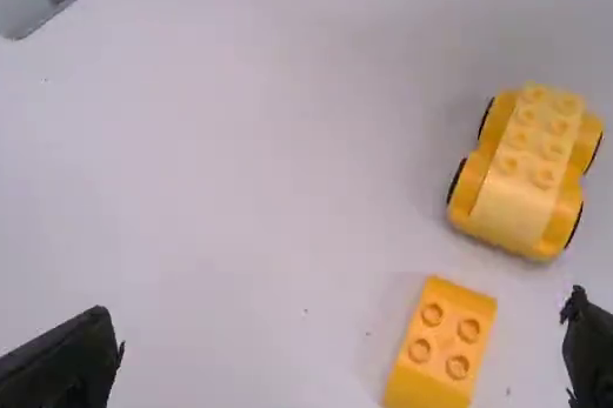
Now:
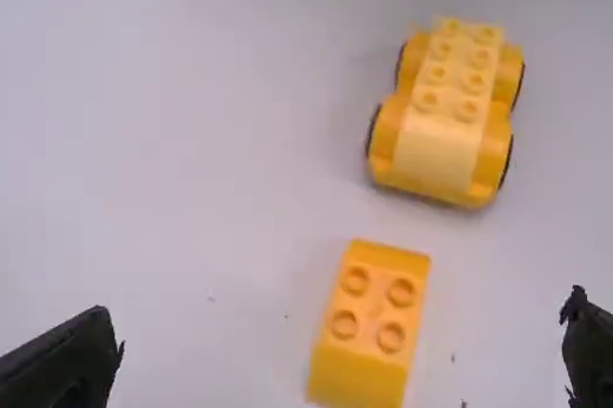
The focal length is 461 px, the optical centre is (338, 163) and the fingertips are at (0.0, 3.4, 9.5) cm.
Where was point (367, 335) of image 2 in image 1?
[438, 362]
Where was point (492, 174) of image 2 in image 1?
[560, 235]
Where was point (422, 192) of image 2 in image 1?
[496, 242]
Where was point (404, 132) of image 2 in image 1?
[484, 190]
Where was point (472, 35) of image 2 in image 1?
[555, 106]
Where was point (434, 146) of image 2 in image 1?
[511, 206]
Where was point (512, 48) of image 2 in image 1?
[592, 119]
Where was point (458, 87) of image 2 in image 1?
[537, 154]
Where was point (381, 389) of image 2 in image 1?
out of view
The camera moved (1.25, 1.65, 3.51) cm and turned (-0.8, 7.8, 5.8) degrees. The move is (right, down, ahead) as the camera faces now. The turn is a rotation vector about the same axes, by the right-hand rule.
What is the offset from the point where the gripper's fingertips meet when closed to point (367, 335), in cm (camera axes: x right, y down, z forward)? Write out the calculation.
Same point in image 1: (438, 362)
Lens distortion: small
With the camera's turn undone = (438, 362) rotated by (0.8, -7.8, -5.8) degrees = (392, 342)
Shift in x = 392 - 367 = 25 px
Pixels from centre = 392 - 338 = 54 px
Depth = (focal length · move right - pixels from centre · move ahead) / shift = (461 · 1.25 - 54 · 3.51) / 25 = (576.25 - 189.54) / 25 = 386.71 / 25 = 15.5 cm
Right of the camera = (x - centre x) · depth / focal length = (367 - 338) · 15.5 / 461 = 1.0 cm
Down from the camera = (y - centre y) · depth / focal length = (335 - 163) · 15.5 / 461 = 5.8 cm
Offset = (right, down, depth) - fingertips = (1.0, 5.8, 15.5) - (0.0, 3.4, 9.5) = (1.0, 2.4, 6.0) cm
Between the fingers? no
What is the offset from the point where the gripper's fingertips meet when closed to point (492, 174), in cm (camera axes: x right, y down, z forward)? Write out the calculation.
Same point in image 1: (560, 235)
Lens distortion: small
With the camera's turn undone = (560, 235) rotated by (0.8, -7.8, -5.8) degrees = (492, 206)
Shift in y = 206 - 174 = 32 px
Pixels from centre = 206 - 163 = 43 px
Depth = (focal length · move down - pixels from centre · move ahead) / shift = (461 · 1.65 - 43 · 3.51) / 32 = (760.65 - 150.93) / 32 = 609.72 / 32 = 19.1 cm
Right of the camera = (x - centre x) · depth / focal length = (492 - 338) · 19.1 / 461 = 6.4 cm
Down from the camera = (y - centre y) · depth / focal length = (174 - 163) · 19.1 / 461 = 0.5 cm
Offset = (right, down, depth) - fingertips = (6.4, 0.5, 19.1) - (0.0, 3.4, 9.5) = (6.4, -2.9, 9.6) cm
Between the fingers? no
